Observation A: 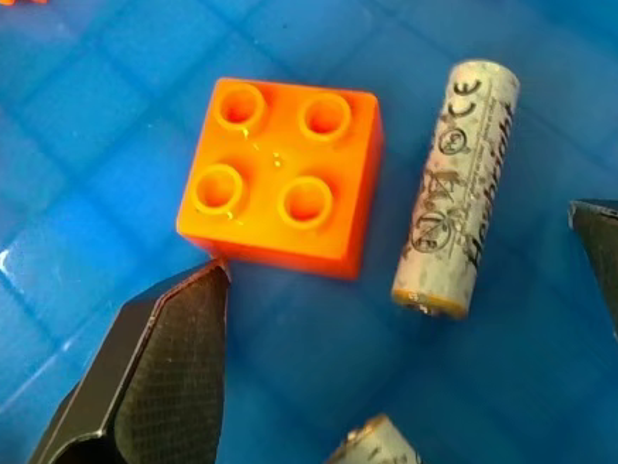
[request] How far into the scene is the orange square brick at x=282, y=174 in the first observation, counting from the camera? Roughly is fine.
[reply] I'd say 101 millimetres.
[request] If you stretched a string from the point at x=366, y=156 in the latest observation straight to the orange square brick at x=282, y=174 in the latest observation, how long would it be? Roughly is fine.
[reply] I get 16 millimetres.
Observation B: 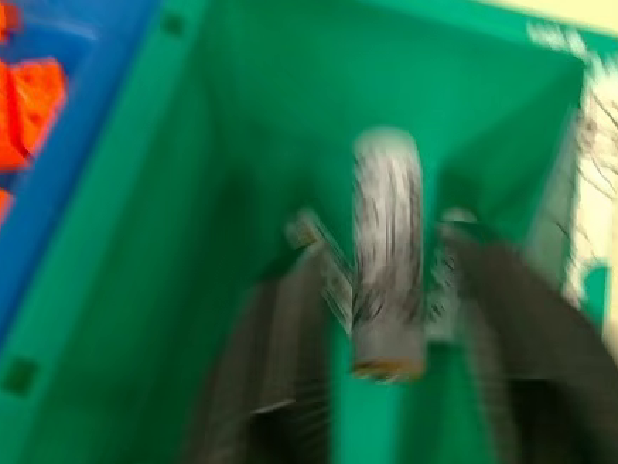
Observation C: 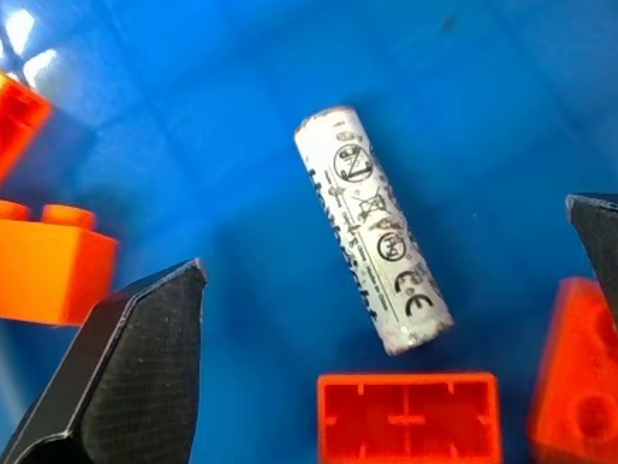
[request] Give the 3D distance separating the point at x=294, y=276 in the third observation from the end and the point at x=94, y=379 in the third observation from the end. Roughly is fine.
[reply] About 52 millimetres.
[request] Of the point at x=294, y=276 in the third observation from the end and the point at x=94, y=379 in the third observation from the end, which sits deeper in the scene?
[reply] the point at x=294, y=276 in the third observation from the end
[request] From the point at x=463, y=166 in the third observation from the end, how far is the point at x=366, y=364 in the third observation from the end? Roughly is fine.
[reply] approx 42 millimetres
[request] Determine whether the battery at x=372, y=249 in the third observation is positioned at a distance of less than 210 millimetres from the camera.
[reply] yep
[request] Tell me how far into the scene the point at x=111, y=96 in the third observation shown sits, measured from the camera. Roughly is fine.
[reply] I'd estimate 141 millimetres.
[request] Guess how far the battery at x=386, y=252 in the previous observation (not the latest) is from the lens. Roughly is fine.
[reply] I'd say 157 millimetres.
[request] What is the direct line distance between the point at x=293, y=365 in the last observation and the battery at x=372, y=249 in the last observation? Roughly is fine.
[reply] 32 millimetres or so.
